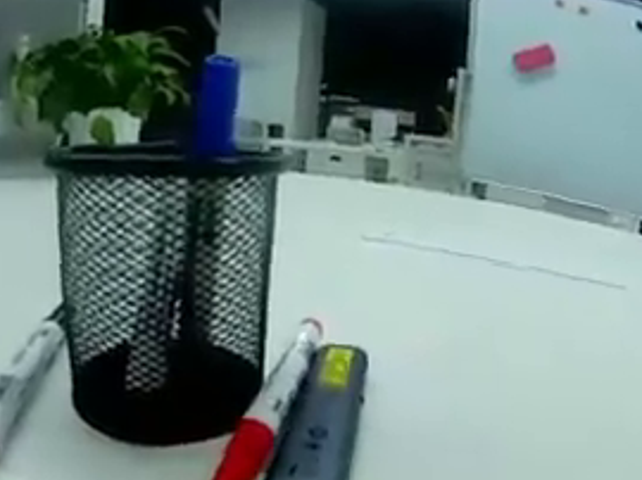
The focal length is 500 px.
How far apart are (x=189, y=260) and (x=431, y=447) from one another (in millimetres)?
112

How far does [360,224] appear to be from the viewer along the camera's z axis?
60.9 centimetres

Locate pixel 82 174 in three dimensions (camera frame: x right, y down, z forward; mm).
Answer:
(-70, -21, 135)

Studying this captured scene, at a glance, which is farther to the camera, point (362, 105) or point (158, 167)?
point (362, 105)

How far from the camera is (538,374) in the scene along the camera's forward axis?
24.7cm

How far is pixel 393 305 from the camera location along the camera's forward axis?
1.103 feet

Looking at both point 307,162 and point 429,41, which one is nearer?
point 307,162

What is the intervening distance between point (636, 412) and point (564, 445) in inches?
2.63

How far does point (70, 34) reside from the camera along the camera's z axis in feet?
3.574

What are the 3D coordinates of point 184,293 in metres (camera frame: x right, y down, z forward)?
(-0.042, 0.016, 0.149)

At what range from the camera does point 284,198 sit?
752 mm

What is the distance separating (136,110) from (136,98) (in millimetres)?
27

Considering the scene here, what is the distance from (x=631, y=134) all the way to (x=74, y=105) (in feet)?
4.239

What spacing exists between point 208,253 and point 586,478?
0.161 metres

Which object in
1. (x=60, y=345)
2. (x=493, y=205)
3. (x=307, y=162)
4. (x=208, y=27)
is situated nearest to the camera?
(x=60, y=345)

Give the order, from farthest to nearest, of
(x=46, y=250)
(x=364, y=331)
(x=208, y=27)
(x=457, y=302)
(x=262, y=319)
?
(x=208, y=27)
(x=46, y=250)
(x=457, y=302)
(x=364, y=331)
(x=262, y=319)

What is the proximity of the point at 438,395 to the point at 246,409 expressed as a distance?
0.091m

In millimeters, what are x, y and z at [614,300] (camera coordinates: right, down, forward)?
(278, 48, 413)

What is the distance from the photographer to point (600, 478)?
156 millimetres

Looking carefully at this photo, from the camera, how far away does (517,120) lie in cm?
121.7

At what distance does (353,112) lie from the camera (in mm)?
5434

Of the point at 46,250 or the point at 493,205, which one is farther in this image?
the point at 493,205

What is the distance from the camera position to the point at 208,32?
16.054ft
